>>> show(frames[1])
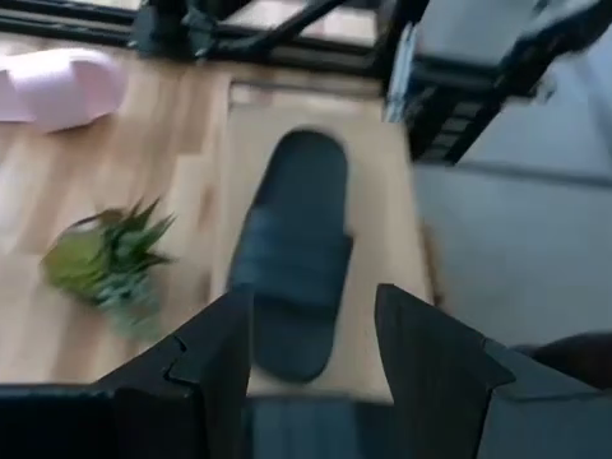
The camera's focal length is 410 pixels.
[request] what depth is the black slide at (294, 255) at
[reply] 329 mm
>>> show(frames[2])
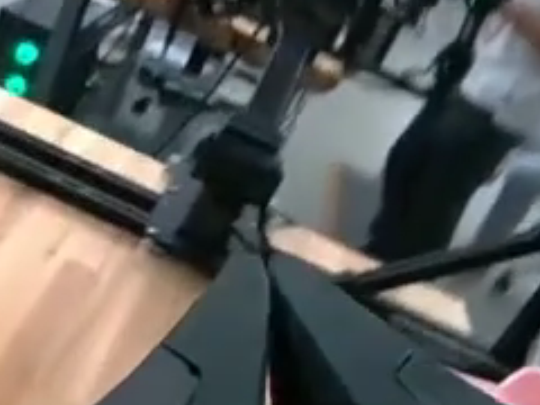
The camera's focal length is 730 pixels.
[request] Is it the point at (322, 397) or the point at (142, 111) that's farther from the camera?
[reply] the point at (142, 111)
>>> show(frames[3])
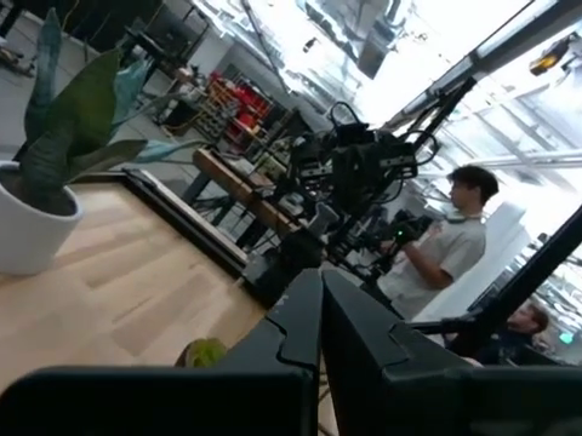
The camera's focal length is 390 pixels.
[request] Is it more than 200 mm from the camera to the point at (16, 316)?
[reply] yes
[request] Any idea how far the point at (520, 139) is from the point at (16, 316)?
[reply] 5034 mm
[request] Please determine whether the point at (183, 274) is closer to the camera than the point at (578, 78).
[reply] yes
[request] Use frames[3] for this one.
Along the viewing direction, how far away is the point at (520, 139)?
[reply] 4394 mm
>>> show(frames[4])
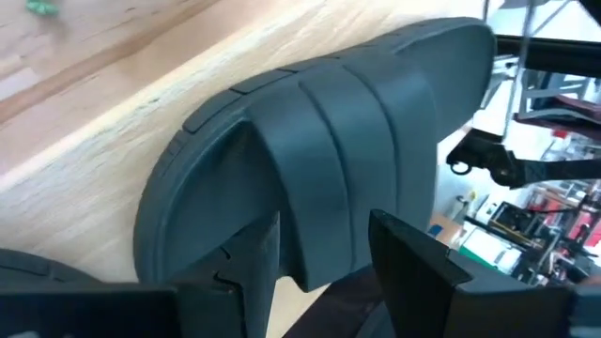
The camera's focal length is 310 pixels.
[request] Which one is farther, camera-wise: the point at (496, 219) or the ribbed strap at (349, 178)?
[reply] the point at (496, 219)
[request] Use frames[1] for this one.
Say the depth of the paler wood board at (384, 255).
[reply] 406 mm
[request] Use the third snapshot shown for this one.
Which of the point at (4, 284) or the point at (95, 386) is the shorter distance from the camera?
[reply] the point at (95, 386)
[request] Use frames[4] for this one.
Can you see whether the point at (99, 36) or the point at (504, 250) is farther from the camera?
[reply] the point at (504, 250)
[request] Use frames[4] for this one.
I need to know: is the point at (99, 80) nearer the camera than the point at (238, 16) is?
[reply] yes
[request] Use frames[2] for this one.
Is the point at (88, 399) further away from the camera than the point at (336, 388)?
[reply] yes
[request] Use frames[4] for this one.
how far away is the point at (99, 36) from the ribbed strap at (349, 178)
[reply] 204 mm
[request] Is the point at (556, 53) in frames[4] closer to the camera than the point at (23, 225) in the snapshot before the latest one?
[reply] no
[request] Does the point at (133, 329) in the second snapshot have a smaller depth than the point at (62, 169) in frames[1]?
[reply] no
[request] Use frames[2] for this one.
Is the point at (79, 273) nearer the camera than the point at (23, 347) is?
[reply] no
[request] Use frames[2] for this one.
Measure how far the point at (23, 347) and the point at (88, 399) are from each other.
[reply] 72 mm
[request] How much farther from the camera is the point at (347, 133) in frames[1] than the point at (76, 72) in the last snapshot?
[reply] 264 mm
